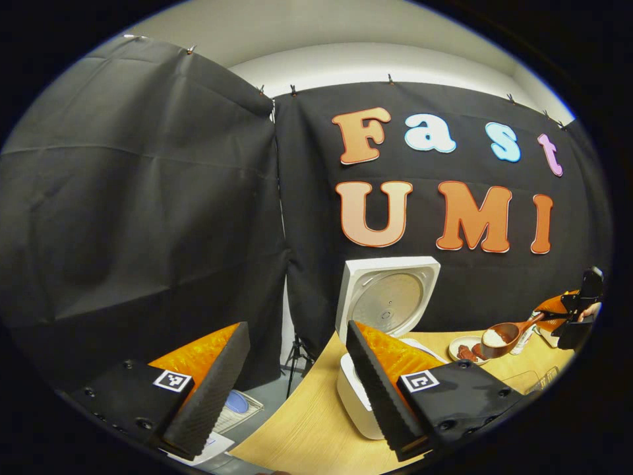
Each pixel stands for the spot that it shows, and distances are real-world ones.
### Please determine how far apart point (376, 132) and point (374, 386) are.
It's about 95.6 cm.

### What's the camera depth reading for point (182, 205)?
48.4 cm from the camera.

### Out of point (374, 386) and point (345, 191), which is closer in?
Point (374, 386), by the look of it.

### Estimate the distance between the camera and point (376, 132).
About 78.7 cm.

